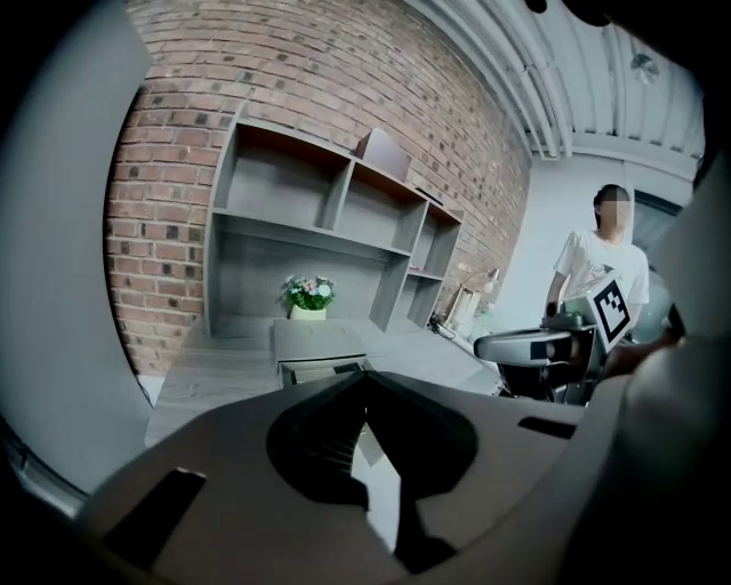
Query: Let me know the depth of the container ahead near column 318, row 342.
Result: Its depth is about 45.4 centimeters.
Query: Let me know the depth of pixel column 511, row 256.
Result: Its depth is about 150.9 centimeters.
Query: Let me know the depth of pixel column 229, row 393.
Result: Its depth is about 26.4 centimeters.
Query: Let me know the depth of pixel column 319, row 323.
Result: Its depth is about 54.7 centimeters.
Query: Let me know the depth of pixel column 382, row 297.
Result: Its depth is about 73.8 centimeters.
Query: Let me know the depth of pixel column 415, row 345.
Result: Its depth is about 67.2 centimeters.
